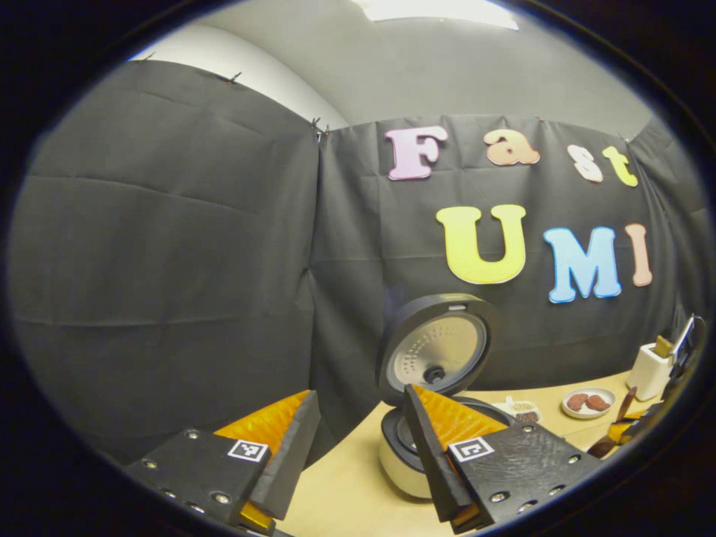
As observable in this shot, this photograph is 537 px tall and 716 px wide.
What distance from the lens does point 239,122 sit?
0.692m

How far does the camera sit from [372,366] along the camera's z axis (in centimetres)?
89.5

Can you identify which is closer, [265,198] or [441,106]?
[265,198]

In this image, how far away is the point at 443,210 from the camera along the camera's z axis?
2.810 ft

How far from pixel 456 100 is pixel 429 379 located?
3027mm

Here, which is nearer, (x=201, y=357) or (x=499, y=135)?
(x=201, y=357)

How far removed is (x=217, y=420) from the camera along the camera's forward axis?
504 mm

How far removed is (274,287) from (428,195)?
72.7cm

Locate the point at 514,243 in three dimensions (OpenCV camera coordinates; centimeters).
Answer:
(57.4, -10.5, 73.0)

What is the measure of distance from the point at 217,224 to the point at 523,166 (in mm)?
1211

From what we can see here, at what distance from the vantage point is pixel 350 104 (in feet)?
7.646

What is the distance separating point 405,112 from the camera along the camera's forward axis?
7.746 ft

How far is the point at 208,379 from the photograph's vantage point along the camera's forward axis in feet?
1.746

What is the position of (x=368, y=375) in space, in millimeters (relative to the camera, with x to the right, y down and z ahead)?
(41, 508, 901)

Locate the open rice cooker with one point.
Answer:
(405, 462)

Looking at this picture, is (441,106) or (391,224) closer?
(391,224)

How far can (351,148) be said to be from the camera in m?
1.069

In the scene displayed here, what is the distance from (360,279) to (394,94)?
2.621 metres
